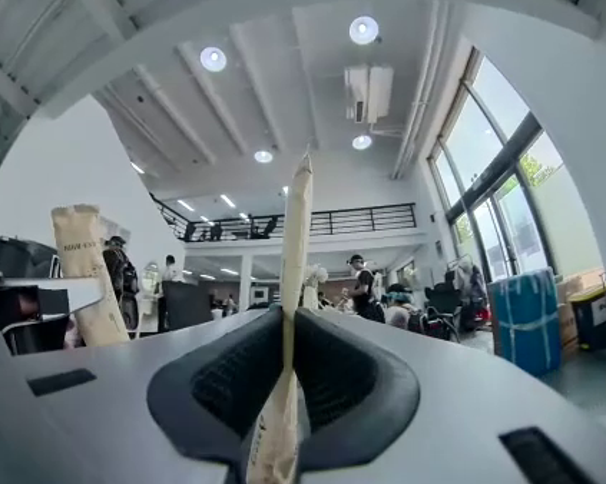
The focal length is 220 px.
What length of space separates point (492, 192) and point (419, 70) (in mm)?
3310

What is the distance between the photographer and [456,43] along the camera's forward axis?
221.1 centimetres

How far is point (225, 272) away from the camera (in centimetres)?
818.5

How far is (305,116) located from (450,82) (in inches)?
153.23

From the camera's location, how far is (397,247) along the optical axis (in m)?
5.865

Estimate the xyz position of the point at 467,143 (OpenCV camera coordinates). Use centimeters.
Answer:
(320.8, -175.1, 334.0)

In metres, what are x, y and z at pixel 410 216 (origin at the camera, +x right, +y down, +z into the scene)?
(3.122, -0.655, 5.945)

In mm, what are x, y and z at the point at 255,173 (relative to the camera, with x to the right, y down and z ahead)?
(-1617, -2300, 7009)

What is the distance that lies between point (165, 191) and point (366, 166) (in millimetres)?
7585

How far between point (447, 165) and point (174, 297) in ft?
18.430

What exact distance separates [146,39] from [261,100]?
4.748 meters

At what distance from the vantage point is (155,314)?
339.9 centimetres

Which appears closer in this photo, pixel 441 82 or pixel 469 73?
pixel 469 73

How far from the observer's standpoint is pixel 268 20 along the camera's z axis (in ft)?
9.840

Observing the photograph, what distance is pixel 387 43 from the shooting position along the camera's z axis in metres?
3.283

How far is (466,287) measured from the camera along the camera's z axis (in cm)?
341.4

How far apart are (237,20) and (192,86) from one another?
5201mm

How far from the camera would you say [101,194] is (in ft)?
8.248

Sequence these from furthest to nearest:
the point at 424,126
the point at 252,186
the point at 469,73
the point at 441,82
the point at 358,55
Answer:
the point at 252,186
the point at 424,126
the point at 358,55
the point at 441,82
the point at 469,73

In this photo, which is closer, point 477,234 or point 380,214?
point 477,234

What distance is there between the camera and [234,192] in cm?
700.2

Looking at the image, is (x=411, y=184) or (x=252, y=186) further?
(x=252, y=186)

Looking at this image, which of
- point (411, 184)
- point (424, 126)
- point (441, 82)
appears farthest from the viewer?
point (411, 184)
